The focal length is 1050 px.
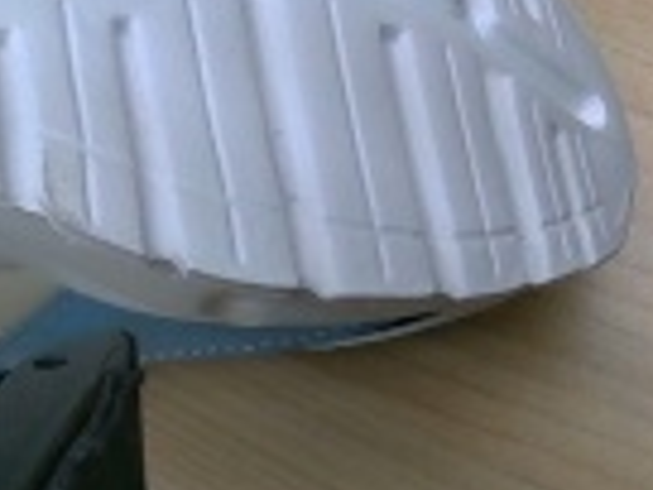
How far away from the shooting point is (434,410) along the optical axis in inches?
7.43

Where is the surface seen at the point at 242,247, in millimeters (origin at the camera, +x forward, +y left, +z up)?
(125, 10, 0)

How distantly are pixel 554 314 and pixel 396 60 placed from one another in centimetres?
6.6

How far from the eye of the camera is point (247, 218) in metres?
0.127

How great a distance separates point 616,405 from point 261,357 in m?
0.066

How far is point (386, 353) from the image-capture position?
7.61 inches

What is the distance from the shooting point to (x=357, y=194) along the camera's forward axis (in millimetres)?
134

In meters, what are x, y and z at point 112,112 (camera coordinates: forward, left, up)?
(0.127, 0.025, 0.016)

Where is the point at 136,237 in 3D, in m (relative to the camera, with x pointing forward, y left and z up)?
(0.120, 0.022, 0.001)

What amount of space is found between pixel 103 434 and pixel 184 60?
63mm

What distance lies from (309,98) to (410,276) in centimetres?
2.7

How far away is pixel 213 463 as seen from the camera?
0.189m

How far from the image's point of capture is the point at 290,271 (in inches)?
4.95

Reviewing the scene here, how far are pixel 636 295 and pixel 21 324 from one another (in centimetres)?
11.0

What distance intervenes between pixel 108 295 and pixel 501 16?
0.247 feet

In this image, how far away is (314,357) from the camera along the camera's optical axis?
0.638 feet

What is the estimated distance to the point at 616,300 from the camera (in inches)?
7.58

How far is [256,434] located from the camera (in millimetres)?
190
